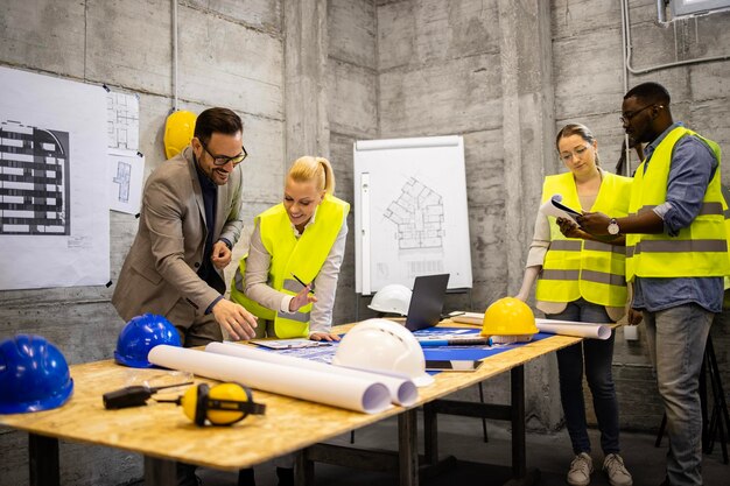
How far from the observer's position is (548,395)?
4805 mm

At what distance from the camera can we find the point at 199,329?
123 inches

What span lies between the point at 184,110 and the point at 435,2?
2569mm

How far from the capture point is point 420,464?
3.92 m

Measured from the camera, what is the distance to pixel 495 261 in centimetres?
530

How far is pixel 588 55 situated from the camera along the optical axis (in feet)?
16.3

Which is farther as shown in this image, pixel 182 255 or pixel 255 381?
pixel 182 255

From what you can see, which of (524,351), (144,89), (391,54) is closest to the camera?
(524,351)

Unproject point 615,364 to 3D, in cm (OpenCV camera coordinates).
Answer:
(179, 87, 477)

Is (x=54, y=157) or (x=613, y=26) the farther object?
(x=613, y=26)

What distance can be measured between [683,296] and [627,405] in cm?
210

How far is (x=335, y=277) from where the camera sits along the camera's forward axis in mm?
3244

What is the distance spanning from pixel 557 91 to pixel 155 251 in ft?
11.5

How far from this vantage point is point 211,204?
3059 millimetres

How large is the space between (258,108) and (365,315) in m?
1.92

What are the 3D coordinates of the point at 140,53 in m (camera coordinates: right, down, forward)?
(-1.32, -1.12, 3.92)

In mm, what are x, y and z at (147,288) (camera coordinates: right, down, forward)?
(-951, 199, 2908)

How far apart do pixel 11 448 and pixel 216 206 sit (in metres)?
1.61

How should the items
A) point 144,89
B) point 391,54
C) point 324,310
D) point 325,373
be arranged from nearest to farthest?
point 325,373, point 324,310, point 144,89, point 391,54

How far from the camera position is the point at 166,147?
3955 mm

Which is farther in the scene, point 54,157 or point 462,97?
point 462,97

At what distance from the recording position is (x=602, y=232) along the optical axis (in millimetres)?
3076

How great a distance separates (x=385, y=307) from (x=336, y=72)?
82.2 inches
